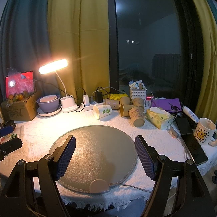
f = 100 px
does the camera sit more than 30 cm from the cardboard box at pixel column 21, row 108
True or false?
True
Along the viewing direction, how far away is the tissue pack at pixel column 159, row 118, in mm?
414 mm
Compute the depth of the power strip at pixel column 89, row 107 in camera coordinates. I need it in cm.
62.1 cm
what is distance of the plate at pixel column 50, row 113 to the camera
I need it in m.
0.540 m
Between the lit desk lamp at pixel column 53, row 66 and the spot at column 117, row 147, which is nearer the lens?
The spot at column 117, row 147
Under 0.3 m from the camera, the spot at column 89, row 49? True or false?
False
